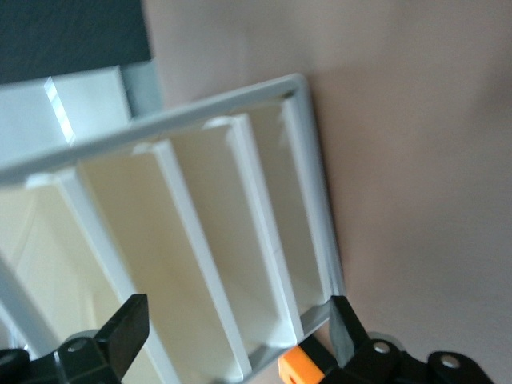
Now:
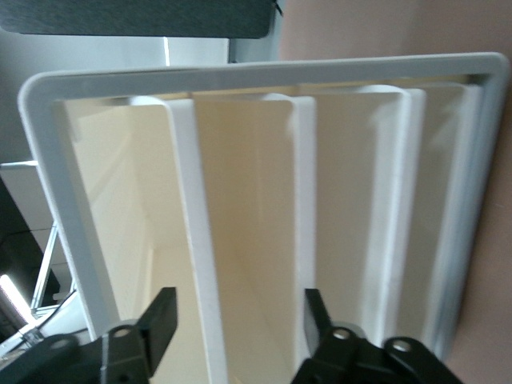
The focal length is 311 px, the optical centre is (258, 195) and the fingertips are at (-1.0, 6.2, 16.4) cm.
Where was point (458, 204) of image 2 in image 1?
[309, 181]
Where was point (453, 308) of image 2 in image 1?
[334, 257]
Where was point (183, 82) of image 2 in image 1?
[61, 158]
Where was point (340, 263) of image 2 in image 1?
[244, 251]
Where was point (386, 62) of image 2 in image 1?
[213, 104]
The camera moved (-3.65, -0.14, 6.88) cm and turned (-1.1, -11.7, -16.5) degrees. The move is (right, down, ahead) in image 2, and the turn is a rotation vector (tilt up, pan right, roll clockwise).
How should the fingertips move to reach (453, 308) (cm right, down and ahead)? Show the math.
Match in image 1: (334, 257)
Lens distortion: small
Without the rotation = (334, 257) rotated by (1.1, 11.7, 16.5) degrees = (382, 285)
Shift in x = 382 - 453 = -71 px
Pixels from centre = 382 - 258 = 124 px
Depth = (focal length * move right - pixels from centre * move ahead) / shift = (311 * (-3.65) - 124 * 6.88) / (-71) = (-1135.15 - 853.12) / (-71) = -1988.27 / (-71) = 28.0 cm
Right of the camera ≈ 17.7 cm
Down from the camera ≈ 10.3 cm
Offset = (right, down, depth) - fingertips = (17.7, 10.3, 28.0) - (-1.0, 6.2, 16.4) = (18.7, 4.1, 11.6) cm
Is that point where the fingertips would close? no
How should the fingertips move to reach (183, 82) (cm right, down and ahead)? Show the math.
Match in image 1: (61, 158)
Lens distortion: small
Without the rotation = (61, 158) rotated by (1.1, 11.7, 16.5) degrees = (157, 115)
Shift in y = 115 - 82 = 33 px
Pixels from centre = 115 - 195 = -80 px
Depth = (focal length * move down - pixels from centre * move ahead) / shift = (311 * (-0.14) - (-80) * 6.88) / 33 = (-43.54 - (-550.4)) / 33 = 506.86 / 33 = 15.4 cm
Right of the camera = (x - centre x) * depth / focal length = (183 - 258) * 15.4 / 311 = -3.7 cm
Down from the camera = (y - centre y) * depth / focal length = (82 - 195) * 15.4 / 311 = -5.6 cm
Offset = (right, down, depth) - fingertips = (-3.7, -5.6, 15.4) - (-1.0, 6.2, 16.4) = (-2.7, -11.8, -1.0) cm
Is that point where the fingertips would close? no
